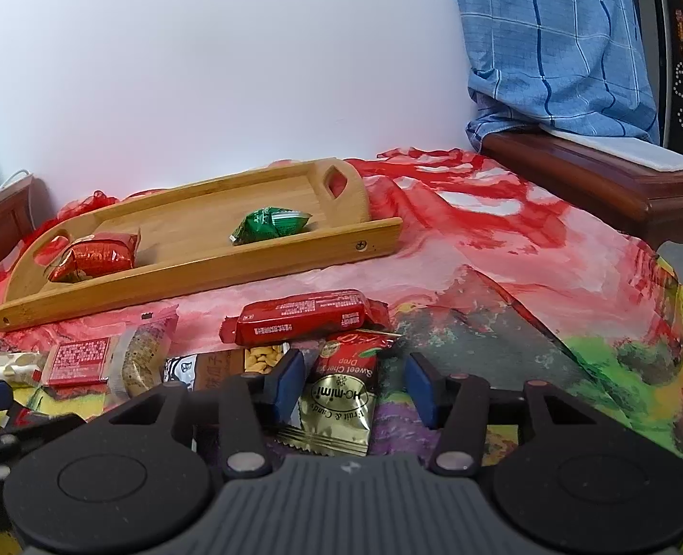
Query: The spot at pixel x=87, y=261: more than 50 cm from the lens or not?
Result: nope
Query: The spot at pixel x=222, y=226: more than 60 cm from the lens or not?
Result: nope
Query: The spot at pixel x=464, y=144: more than 46 cm from the lens or not?
Result: yep
